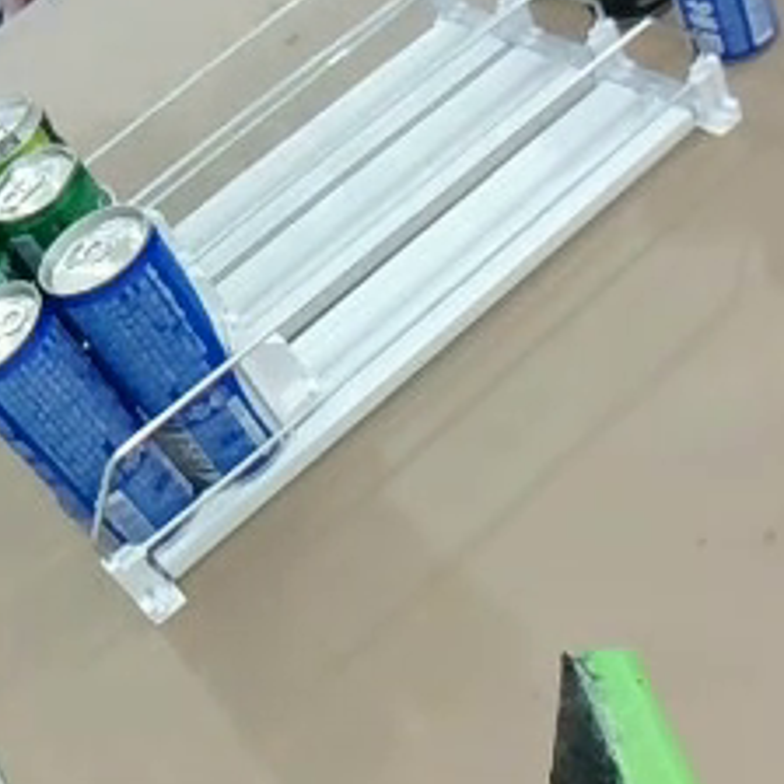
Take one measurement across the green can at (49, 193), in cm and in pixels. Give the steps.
Actual size ≈ 4.9 cm
Endpoints: (0, 238), (80, 166)
Apparent size = √((80 - 0)² + (238 - 166)²) = 108 px
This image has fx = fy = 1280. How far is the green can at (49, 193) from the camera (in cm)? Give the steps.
Depth = focal length × actual size / apparent size = 1280 × 4.9 / 108 = 58.1 cm
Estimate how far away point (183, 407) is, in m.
0.527
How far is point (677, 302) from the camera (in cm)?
54.2
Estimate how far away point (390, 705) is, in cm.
47.4
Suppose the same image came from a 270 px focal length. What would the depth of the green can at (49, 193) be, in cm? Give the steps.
Depth = focal length × actual size / apparent size = 270 × 4.9 / 108 = 12.2 cm
